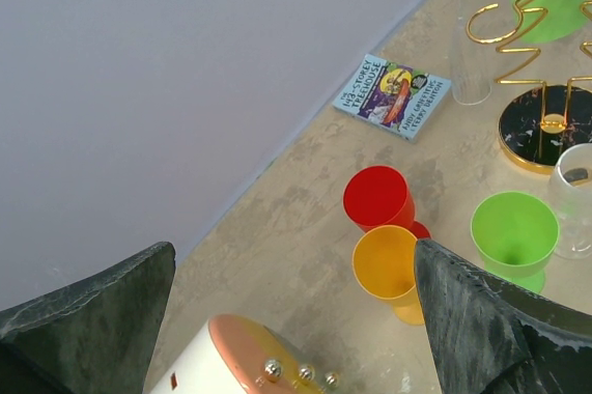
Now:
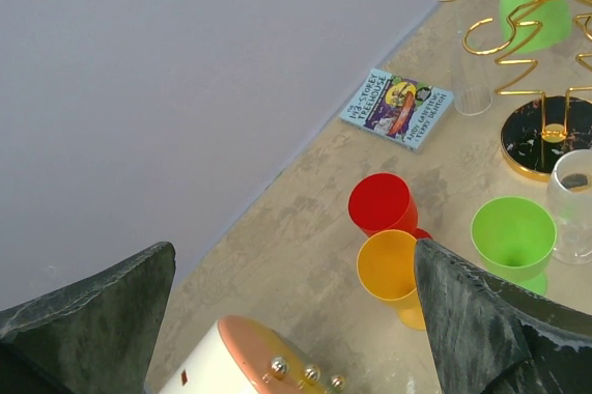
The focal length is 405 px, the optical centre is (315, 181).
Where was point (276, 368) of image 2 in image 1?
[269, 371]
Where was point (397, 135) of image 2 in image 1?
[392, 124]
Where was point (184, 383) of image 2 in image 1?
[173, 387]
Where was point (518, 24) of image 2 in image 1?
[523, 10]
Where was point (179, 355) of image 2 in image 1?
[169, 350]
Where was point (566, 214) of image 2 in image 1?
[568, 209]
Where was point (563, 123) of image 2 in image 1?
[563, 114]
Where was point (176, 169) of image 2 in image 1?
[164, 159]
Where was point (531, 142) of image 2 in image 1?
[529, 133]
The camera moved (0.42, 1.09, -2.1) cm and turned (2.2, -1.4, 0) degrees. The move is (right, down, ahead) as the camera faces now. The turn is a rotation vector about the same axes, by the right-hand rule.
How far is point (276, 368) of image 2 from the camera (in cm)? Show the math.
In image 1: (269, 371)
Lens distortion: small
With the camera's turn undone = (269, 371) rotated by (-2.2, 1.4, 0) degrees = (278, 390)
Disparity in y = 390 - 368 = 22 px
Pixels from centre = 390 - 181 = 209 px
Depth = (focal length * move down - pixels from centre * move ahead) / disparity = (405 * 1.09 - 209 * (-2.1)) / 22 = (441.45 - (-438.9)) / 22 = 880.35 / 22 = 40.0 cm
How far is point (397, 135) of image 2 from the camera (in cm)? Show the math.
In image 1: (392, 124)
Lens distortion: small
With the camera's turn undone = (392, 124) rotated by (-2.2, 1.4, 0) degrees = (402, 140)
Disparity in x = 402 - 397 = 5 px, too small to triangulate
Estimated depth: about 74.8 cm
